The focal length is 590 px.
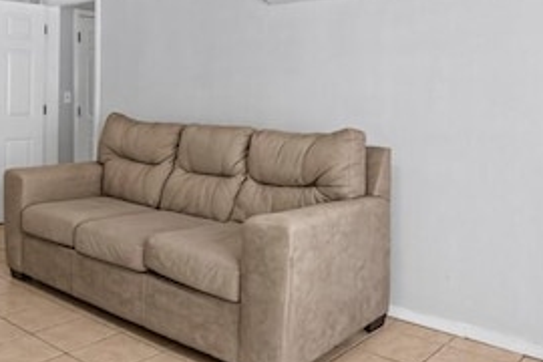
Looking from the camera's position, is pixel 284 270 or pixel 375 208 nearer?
pixel 284 270

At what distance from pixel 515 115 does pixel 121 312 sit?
212cm

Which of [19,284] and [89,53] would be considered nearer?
[19,284]

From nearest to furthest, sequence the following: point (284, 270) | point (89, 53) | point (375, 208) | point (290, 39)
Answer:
point (284, 270) < point (375, 208) < point (290, 39) < point (89, 53)

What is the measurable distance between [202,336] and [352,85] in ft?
5.13

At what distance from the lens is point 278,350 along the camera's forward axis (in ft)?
8.00

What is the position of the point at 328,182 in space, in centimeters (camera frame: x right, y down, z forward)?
(27, -1, 297)

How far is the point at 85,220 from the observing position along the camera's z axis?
10.5 feet

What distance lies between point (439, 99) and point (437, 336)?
1.18m

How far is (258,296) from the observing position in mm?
2459

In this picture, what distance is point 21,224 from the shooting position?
3.55 meters

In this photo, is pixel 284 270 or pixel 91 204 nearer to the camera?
pixel 284 270

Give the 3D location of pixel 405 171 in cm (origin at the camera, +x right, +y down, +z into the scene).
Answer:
(69, -6, 319)

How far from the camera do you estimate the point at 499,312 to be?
3.00 m

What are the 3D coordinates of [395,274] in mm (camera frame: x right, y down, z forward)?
(644, 473, 3299)

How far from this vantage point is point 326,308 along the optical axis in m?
2.65

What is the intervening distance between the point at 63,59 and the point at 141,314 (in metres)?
3.65

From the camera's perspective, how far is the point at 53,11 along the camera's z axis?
517 centimetres

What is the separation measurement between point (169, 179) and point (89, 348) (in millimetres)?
1136

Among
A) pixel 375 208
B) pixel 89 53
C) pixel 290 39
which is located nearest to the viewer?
pixel 375 208

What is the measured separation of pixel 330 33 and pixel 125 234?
160cm

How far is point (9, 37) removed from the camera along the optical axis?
494 centimetres

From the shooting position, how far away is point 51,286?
138 inches
